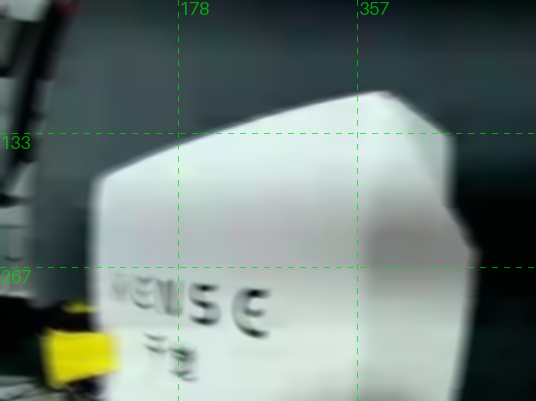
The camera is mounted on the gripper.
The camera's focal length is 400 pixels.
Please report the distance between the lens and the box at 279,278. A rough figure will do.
108 millimetres
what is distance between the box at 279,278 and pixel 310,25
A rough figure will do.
132 millimetres
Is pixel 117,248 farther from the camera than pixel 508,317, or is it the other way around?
Pixel 117,248
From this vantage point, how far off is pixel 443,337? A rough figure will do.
104 millimetres
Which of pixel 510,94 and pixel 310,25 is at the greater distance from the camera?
Pixel 310,25
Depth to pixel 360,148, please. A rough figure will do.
94 millimetres
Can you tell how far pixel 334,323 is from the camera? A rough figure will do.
93 millimetres
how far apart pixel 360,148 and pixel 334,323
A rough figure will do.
44 millimetres
